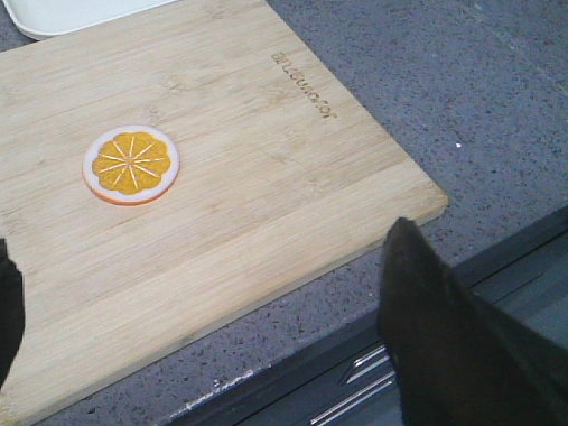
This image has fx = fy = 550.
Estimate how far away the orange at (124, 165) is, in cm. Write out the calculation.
Physical span ~ 5.7 cm
Opposite edges: (83, 165), (178, 165)
Span in pixels = 178 - 83 = 95 px
Depth = focal length * physical span / span in pixels = 550 * 5.7 / 95 = 33.0 cm
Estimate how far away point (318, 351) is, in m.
0.297
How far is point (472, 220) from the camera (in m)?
0.326
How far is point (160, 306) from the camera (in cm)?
28.1
